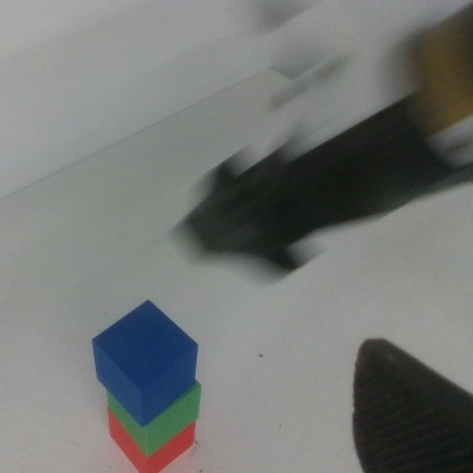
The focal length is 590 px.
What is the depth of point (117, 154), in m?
0.776
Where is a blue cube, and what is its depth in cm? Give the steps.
Position in the image: (143, 348)
Edge pixels: (116, 323), (177, 397)
Span in the image = sqrt((177 - 116)^2 + (397 - 323)^2) = 96 px
True span ≈ 6.9 cm
Depth = focal length * true span / span in the image = 590 * 6.9 / 96 = 42.4 cm
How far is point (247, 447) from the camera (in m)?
0.501
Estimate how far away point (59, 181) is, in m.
0.743
